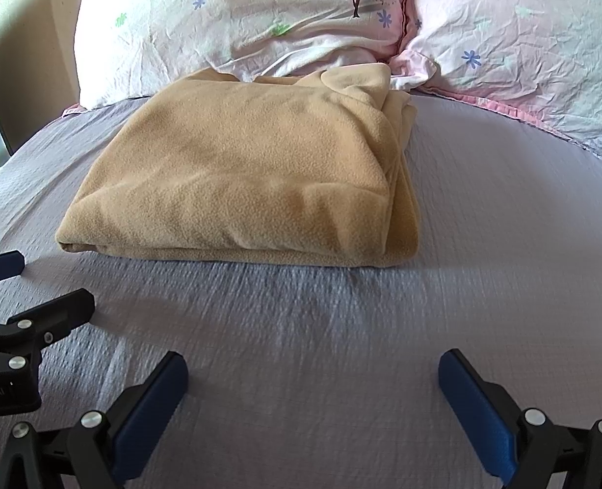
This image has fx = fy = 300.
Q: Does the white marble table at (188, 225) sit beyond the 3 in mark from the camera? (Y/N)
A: not in view
Q: Please give distance of point (326, 333) from point (102, 125).
A: 16.1 in
Q: Give a pixel on any sheet, and its distance along the optical axis in inches.
A: (512, 256), 5.5 in
